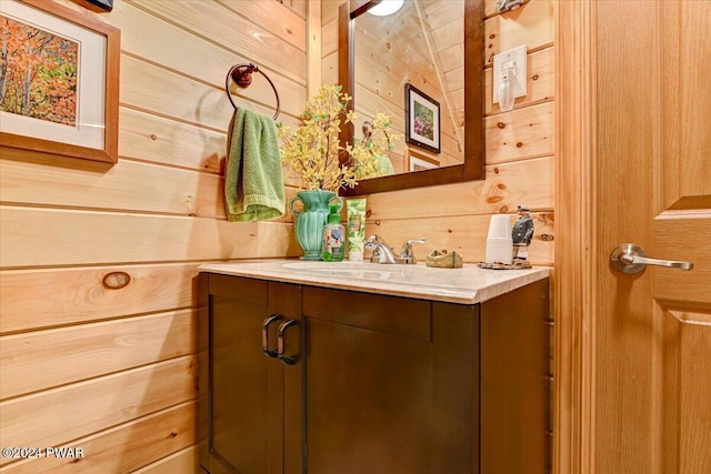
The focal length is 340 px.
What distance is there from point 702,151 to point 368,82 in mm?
1031

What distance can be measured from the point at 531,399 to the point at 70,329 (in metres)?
1.12

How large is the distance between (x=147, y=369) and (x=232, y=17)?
1183mm

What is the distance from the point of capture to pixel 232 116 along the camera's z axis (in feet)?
3.78

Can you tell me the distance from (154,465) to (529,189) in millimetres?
1324

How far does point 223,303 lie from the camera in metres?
0.99

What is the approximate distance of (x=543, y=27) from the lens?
3.02 ft

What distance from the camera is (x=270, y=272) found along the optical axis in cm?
85

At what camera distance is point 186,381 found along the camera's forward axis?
107cm

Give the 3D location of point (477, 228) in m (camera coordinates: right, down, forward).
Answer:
(0.36, -0.03, 1.02)

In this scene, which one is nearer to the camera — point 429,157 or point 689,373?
point 689,373

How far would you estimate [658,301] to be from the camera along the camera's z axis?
2.64 feet

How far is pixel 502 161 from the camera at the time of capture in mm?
985

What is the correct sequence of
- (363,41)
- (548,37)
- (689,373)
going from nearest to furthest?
(689,373)
(548,37)
(363,41)

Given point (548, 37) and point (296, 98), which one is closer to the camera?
point (548, 37)

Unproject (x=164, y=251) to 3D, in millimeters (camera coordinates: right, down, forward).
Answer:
(-567, 43, 1020)

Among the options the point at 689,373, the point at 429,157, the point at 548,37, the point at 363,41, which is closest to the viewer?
the point at 689,373

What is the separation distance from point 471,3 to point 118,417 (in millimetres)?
1553

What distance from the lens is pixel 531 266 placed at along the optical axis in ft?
2.96

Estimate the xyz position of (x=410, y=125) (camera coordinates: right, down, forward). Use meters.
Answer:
(0.20, -0.40, 1.23)

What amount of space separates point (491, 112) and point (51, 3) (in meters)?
1.16

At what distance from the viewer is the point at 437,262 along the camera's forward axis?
3.15ft

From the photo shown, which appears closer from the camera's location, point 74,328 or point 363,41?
point 74,328
